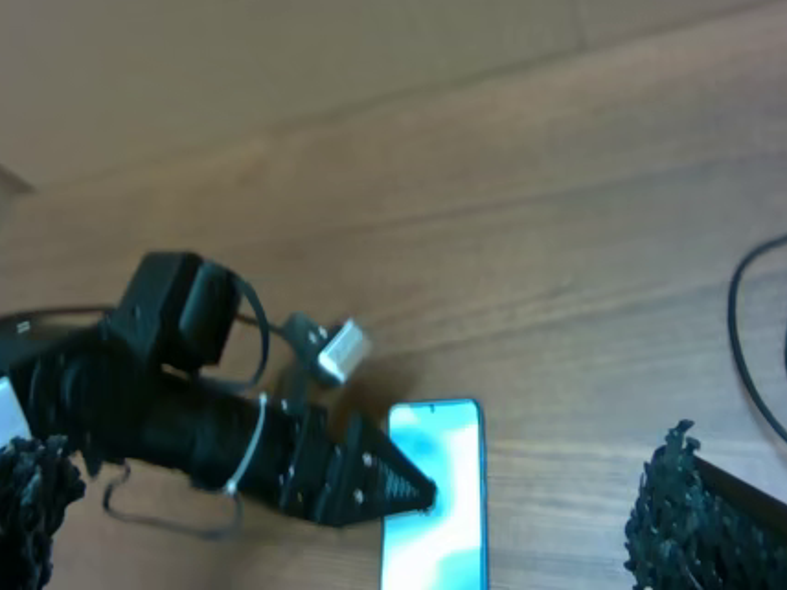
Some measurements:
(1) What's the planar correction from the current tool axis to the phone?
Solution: Correction is 5.2 centimeters to the right and 28.1 centimeters down.
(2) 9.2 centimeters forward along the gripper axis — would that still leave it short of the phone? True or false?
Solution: True
